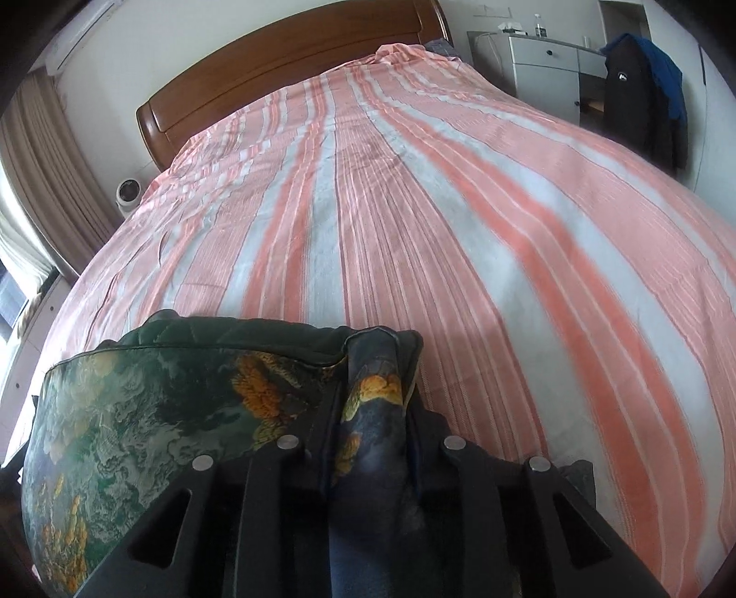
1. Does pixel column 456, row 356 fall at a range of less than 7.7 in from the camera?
yes
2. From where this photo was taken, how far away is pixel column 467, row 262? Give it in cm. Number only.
15.4
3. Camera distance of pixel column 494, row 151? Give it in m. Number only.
0.241
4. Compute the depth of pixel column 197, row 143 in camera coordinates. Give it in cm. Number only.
115.3
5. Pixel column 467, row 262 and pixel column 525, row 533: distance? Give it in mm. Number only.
138
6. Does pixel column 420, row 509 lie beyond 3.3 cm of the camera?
yes
